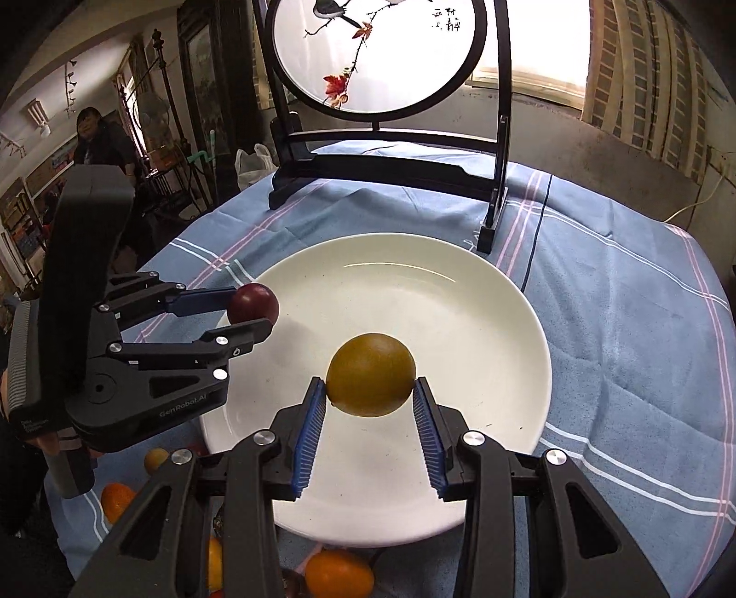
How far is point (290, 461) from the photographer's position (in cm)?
7.1

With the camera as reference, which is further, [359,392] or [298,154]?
[298,154]

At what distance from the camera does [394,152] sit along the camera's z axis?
50.4 cm

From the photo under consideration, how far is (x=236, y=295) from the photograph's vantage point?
0.595 ft

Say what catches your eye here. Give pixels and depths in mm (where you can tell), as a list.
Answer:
- person [94,138]
- yellow-brown fruit [371,373]: 108 mm
- black stand [382,175]: 368 mm

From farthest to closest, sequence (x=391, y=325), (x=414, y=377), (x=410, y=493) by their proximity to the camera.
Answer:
(x=391, y=325)
(x=410, y=493)
(x=414, y=377)

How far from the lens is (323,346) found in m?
0.225

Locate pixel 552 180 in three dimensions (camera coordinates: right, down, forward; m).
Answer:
(0.333, -0.244, 0.397)

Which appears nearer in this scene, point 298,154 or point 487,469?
point 487,469

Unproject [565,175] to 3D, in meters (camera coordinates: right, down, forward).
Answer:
(0.666, -0.468, 0.710)

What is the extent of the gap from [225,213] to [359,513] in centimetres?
47.8

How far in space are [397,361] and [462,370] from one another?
104 mm

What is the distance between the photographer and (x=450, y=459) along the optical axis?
2.77 inches

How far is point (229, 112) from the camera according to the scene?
1042 millimetres

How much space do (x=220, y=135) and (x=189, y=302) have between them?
1603 millimetres

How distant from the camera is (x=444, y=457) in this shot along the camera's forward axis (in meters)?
0.071

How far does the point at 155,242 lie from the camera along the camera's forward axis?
2159mm

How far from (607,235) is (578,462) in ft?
1.111
